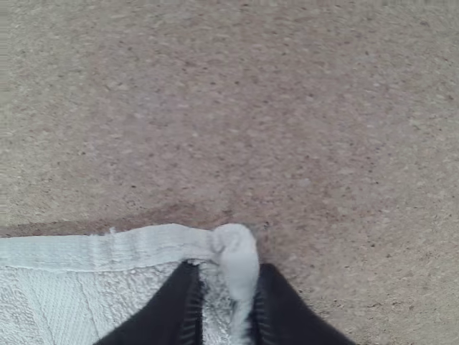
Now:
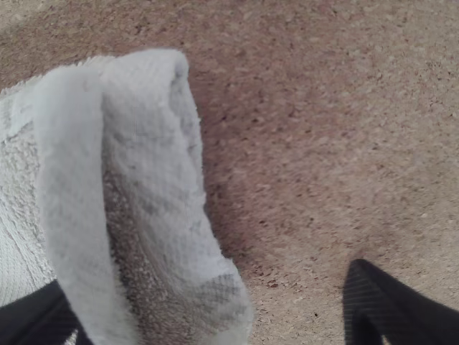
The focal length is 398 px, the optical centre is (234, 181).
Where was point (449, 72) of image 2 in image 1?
out of view
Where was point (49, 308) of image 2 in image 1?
on the gripper
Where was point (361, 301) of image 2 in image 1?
on the gripper
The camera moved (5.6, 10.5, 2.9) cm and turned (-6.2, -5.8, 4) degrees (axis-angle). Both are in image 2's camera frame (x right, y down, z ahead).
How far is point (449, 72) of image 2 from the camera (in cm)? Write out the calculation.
Same point in image 1: out of view, so can't triangulate
Estimated depth ≈ 8.6 cm
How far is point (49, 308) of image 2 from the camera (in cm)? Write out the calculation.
Same point in image 1: it moves with the camera, so can't triangulate
Estimated depth ≈ 6.1 cm
